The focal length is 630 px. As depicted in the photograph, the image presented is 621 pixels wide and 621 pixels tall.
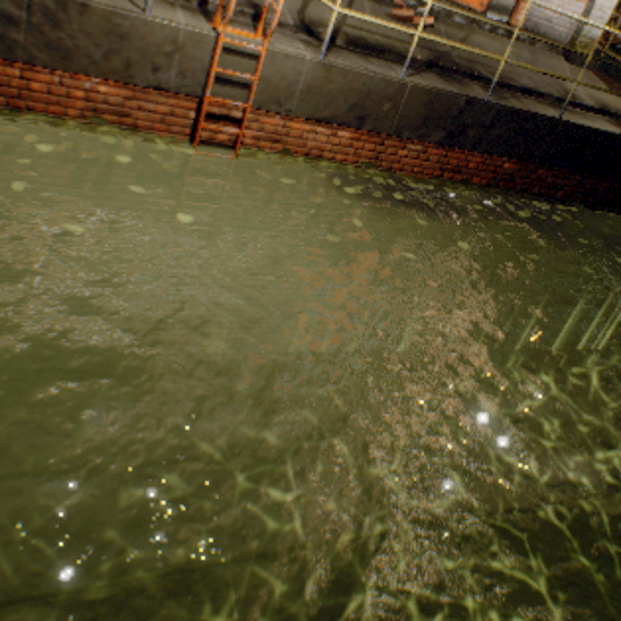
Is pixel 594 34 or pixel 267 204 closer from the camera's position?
pixel 267 204

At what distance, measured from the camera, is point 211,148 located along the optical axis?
700 cm

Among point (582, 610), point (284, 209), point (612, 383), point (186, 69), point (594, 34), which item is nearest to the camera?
point (186, 69)

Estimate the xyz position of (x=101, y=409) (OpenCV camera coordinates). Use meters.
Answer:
(-2.37, 1.07, 8.40)

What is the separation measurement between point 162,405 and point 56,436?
1.16m

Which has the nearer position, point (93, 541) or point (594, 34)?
point (93, 541)

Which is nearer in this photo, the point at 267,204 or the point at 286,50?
the point at 286,50

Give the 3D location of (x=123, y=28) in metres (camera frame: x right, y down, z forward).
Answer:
(-1.70, -2.63, 5.91)

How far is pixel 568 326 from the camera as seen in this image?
36.1 ft

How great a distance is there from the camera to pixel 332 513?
28.1 ft

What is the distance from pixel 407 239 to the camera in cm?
859

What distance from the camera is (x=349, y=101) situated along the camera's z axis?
6914 millimetres

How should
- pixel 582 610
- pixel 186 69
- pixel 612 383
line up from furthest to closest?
pixel 612 383
pixel 582 610
pixel 186 69

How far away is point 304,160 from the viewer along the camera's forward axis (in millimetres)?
7309

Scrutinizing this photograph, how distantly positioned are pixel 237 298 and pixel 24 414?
102 inches

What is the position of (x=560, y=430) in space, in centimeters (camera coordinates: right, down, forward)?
(431, 203, 1064)

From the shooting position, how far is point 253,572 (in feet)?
26.0

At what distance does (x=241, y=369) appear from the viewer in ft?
29.9

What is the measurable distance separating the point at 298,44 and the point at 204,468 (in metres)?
5.18

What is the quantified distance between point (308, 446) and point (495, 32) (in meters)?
6.74

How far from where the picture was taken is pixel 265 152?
7167 mm

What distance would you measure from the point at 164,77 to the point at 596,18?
720 cm

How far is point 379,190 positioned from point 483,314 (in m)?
3.34
